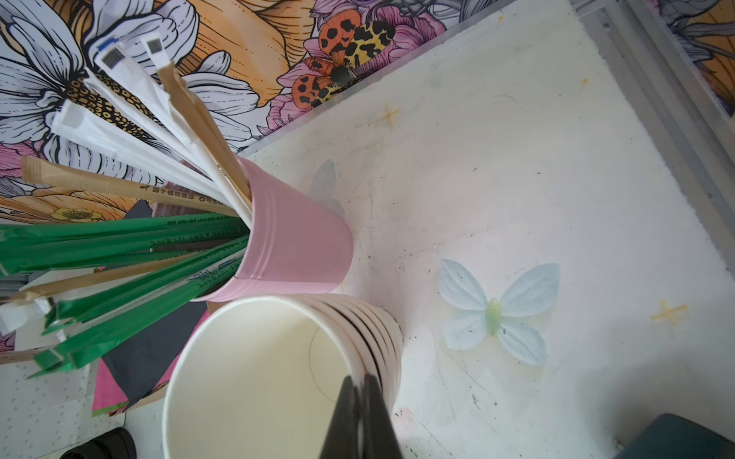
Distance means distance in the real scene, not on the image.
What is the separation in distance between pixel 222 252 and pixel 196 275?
2.6 centimetres

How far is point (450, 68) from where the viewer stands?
29.4 centimetres

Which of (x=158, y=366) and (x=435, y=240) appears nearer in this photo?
(x=435, y=240)

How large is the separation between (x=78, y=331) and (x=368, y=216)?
0.794 feet

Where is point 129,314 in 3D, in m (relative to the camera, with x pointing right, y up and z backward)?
(-0.130, -0.039, -0.144)

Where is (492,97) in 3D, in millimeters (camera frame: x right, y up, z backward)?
(140, 142, -274)

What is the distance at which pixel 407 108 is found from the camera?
0.30 meters

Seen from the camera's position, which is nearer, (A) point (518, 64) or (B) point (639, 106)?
(B) point (639, 106)

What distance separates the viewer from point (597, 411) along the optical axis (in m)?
0.21

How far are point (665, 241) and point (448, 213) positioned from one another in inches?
6.72

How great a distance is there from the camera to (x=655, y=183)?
0.22 meters

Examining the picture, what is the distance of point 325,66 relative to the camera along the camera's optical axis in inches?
12.70

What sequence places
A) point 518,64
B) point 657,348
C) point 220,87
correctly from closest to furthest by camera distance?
point 657,348, point 518,64, point 220,87

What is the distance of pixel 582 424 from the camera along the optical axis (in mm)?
211

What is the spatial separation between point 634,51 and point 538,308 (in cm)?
24.6

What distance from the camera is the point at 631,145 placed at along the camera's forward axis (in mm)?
226

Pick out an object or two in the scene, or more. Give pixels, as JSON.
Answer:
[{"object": "top cup", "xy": [255, 377]}]

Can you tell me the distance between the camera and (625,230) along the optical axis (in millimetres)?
219
